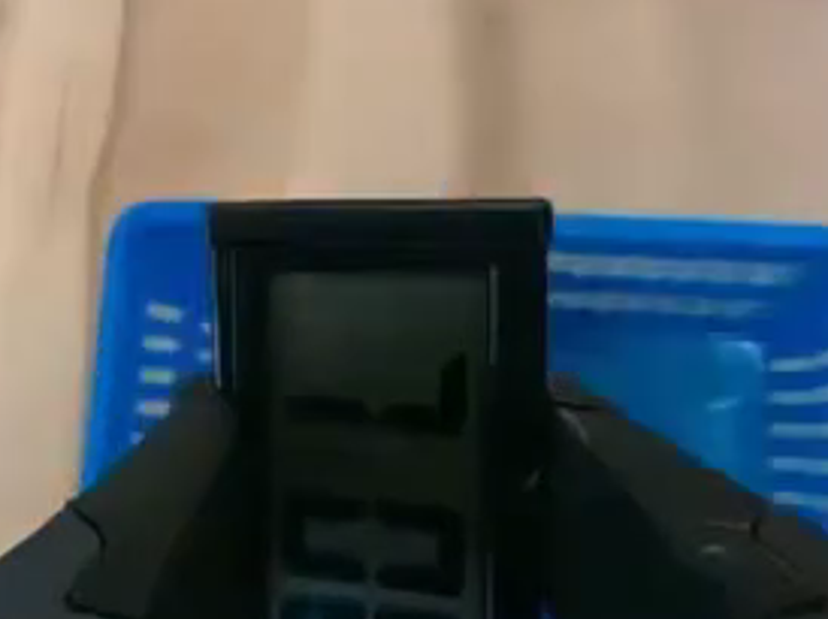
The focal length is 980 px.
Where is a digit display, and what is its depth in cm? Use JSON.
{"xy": [382, 333], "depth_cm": 9.6}
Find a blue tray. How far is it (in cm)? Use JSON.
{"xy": [729, 324], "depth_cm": 20.9}
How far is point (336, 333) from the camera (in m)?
0.10
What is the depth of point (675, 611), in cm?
7.0
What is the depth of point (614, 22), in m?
0.25
